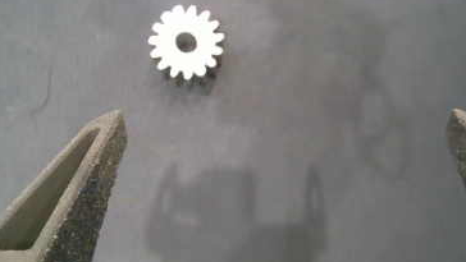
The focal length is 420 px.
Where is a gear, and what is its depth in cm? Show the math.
Location: (186, 40)
Edge pixels: (149, 42), (218, 42)
Apparent span = 218 - 149 = 69 px
Actual span ≈ 4.7 cm
Depth = focal length * actual span / apparent span = 420 * 4.7 / 69 = 28.6 cm
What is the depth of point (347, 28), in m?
0.323
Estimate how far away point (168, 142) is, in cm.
30.7
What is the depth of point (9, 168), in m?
0.297
